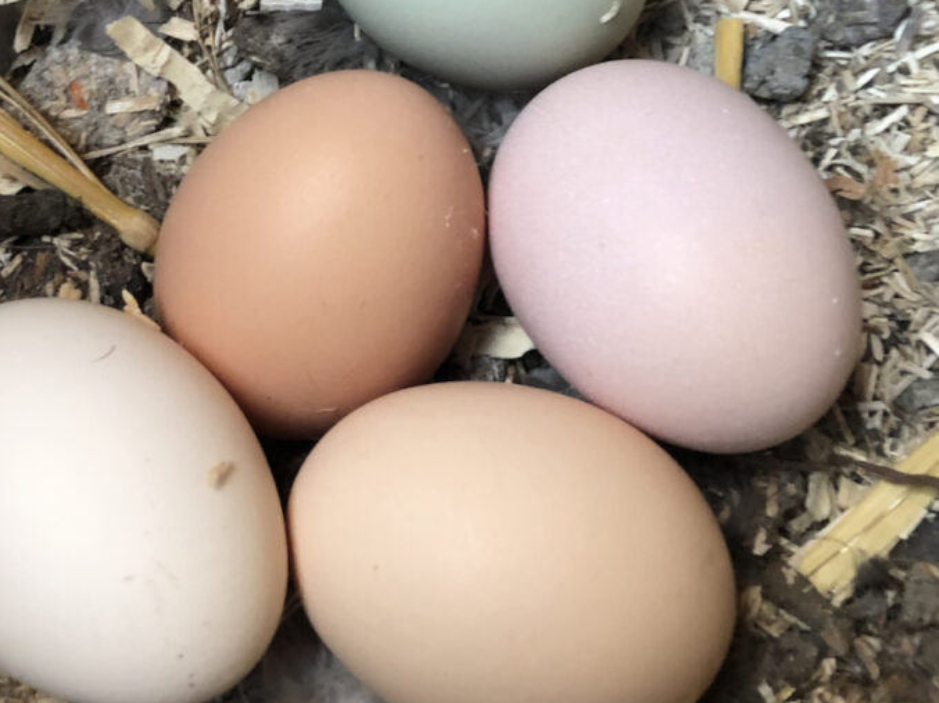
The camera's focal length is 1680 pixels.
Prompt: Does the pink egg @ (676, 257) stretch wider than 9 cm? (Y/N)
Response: N

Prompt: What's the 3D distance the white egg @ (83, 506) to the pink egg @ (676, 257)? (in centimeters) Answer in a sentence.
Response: From the white egg @ (83, 506) to the pink egg @ (676, 257) it is 7.8 cm.

